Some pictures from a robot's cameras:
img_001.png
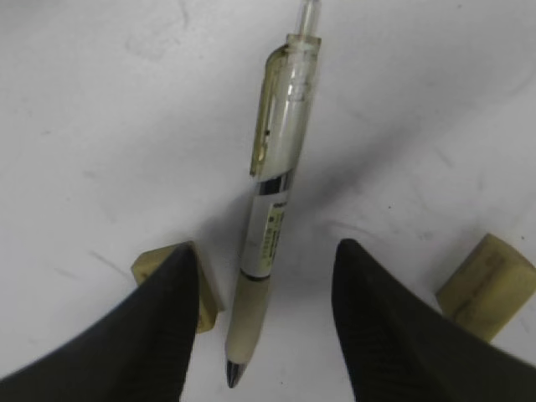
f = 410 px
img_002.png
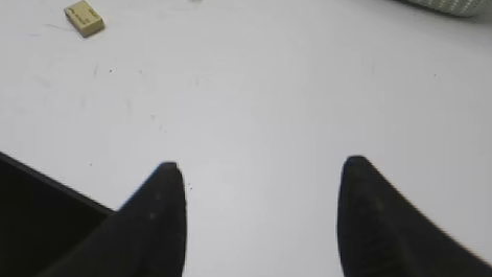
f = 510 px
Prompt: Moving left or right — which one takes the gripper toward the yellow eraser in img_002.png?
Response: left

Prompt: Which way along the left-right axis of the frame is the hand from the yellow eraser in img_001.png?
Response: left

